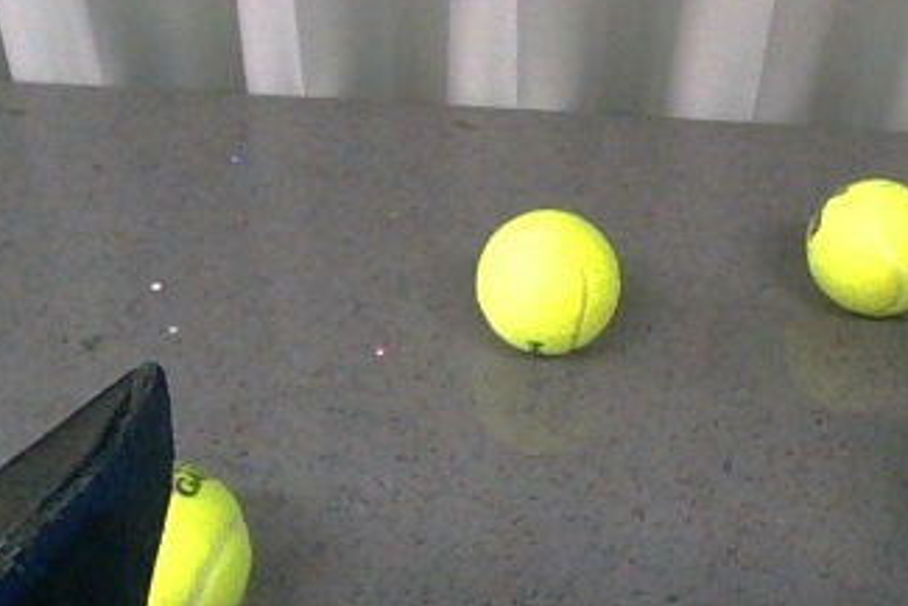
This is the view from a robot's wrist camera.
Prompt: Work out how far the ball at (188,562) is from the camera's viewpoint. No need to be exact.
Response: around 0.36 m

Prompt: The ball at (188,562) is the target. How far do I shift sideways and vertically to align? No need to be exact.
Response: left by 0.12 m, down by 0.22 m

